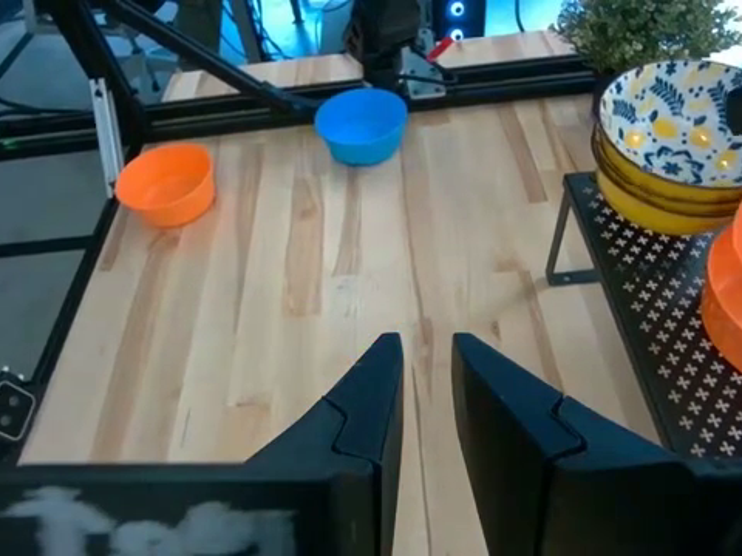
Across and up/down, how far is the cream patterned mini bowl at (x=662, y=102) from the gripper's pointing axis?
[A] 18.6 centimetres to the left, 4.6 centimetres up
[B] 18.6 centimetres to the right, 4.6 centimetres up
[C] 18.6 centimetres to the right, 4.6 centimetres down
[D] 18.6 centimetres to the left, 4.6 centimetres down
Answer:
B
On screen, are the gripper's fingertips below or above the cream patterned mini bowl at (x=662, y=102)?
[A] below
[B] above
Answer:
A
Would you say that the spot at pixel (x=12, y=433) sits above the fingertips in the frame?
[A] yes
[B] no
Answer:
B
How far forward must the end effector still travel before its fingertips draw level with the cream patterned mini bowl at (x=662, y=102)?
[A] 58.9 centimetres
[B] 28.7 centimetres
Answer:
B
